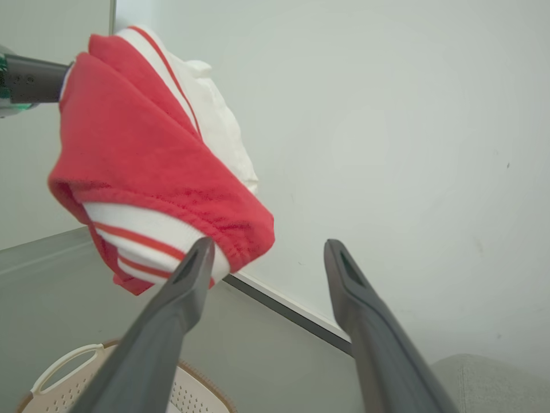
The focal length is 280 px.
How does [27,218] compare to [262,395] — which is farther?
[27,218]

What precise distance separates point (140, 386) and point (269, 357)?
2.472ft

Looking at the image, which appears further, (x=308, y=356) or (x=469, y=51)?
(x=308, y=356)

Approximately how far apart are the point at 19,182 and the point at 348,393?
99.6cm

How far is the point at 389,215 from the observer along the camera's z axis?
2.115 feet

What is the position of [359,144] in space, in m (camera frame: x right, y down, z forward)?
(0.192, -0.141, 0.650)

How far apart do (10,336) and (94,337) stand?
18.7cm

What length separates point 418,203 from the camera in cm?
60.8

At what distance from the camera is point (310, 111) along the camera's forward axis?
2.276ft

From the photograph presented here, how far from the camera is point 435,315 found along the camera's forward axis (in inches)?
24.82

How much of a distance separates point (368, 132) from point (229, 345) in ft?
2.10

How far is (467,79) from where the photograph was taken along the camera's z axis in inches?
20.77

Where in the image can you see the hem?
(153, 235)

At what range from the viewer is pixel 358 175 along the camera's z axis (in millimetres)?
662

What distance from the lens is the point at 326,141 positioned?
68.8 cm

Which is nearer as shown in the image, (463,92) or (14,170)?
(463,92)

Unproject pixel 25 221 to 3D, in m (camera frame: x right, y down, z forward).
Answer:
(-0.685, 0.040, 0.738)

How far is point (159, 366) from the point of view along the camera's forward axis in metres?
0.06
